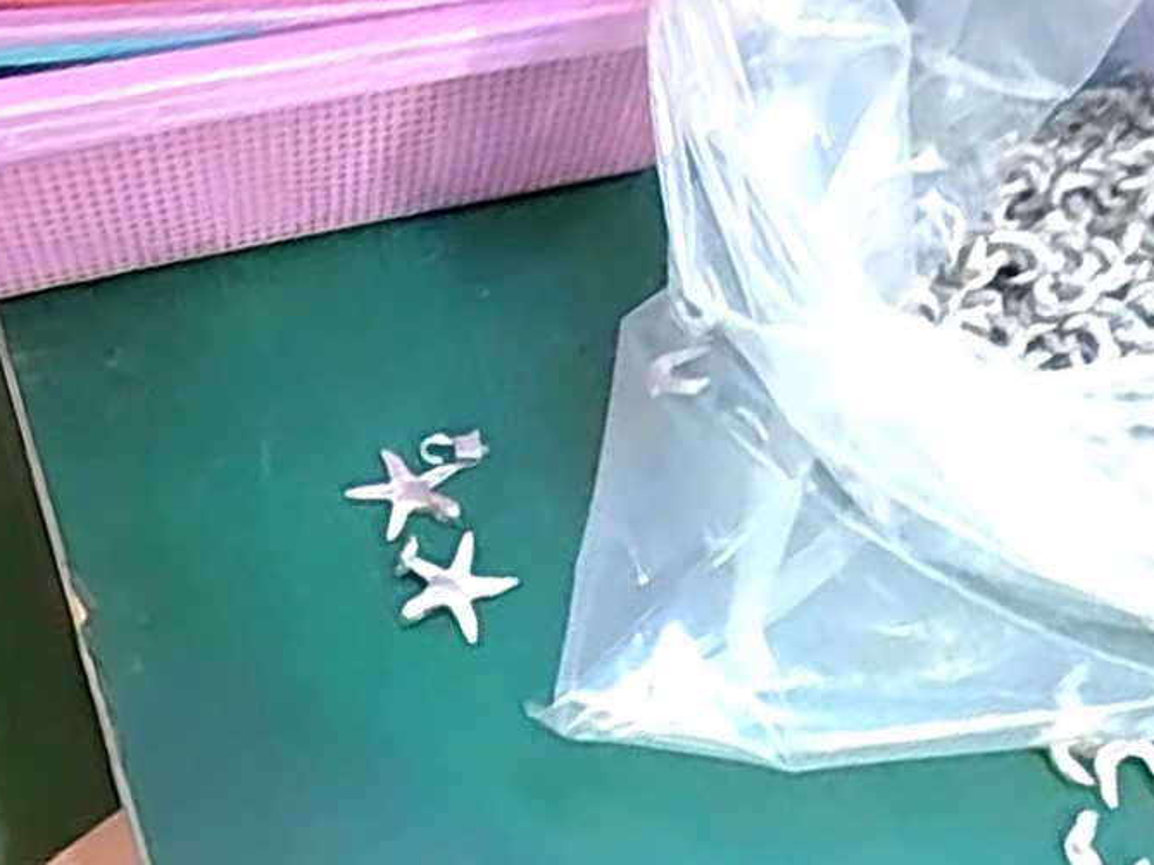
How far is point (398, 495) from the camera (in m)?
0.353
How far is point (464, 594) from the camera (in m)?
0.337
